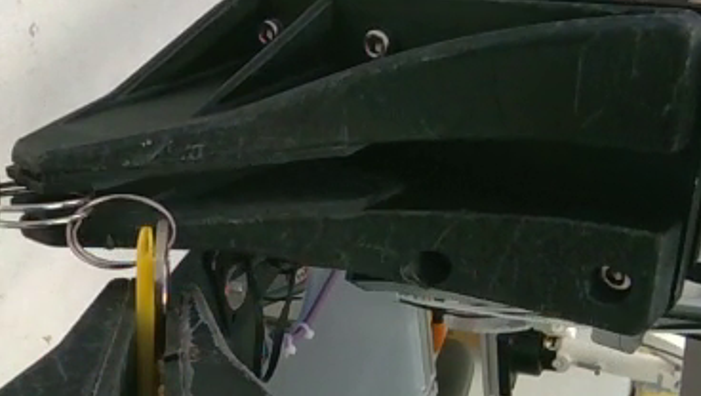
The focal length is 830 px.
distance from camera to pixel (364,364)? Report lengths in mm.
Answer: 861 millimetres
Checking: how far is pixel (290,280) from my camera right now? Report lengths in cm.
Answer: 64.5 centimetres
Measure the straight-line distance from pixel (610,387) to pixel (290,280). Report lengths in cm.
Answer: 272.0 centimetres
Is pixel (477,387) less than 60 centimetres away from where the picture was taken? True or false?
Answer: false
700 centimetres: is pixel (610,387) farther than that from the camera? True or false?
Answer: false
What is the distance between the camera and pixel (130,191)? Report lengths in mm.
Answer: 155 millimetres
